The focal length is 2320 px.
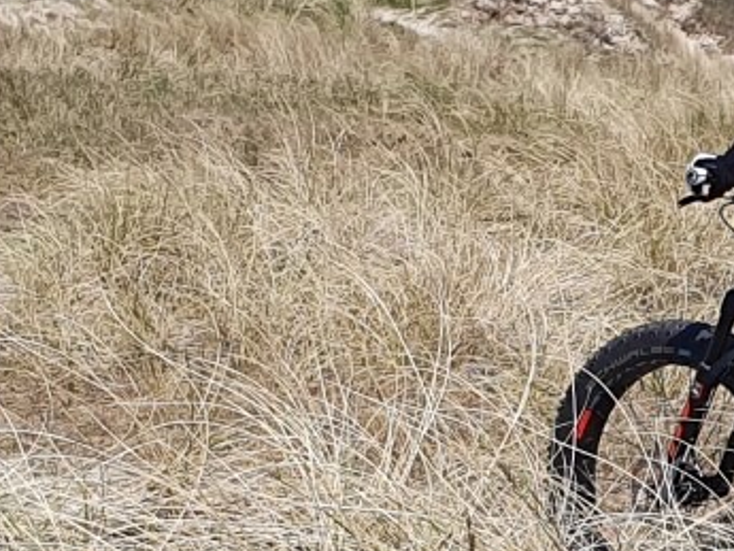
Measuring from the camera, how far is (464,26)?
2586cm

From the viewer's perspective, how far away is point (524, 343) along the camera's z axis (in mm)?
7229

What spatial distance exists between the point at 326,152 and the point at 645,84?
5.58 m

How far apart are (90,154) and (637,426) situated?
322 inches

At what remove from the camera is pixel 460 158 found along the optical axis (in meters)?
11.9

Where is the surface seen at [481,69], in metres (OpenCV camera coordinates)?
(0.94, -1.66, 18.86)

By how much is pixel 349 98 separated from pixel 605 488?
416 inches

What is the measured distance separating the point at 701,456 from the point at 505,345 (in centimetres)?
217

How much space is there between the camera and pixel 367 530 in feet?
14.1

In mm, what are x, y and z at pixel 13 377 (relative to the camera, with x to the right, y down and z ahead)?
(-1095, 325, 7727)

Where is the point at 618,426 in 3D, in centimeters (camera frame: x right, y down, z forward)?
(63, 38, 582)

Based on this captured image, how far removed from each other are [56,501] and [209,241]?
134 inches

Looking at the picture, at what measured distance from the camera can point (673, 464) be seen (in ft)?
16.6

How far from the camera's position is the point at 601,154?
36.7 feet

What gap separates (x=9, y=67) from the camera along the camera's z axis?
18675mm

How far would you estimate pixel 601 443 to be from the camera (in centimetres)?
558

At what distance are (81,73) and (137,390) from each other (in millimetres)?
11095

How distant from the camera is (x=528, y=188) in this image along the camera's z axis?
1071 centimetres
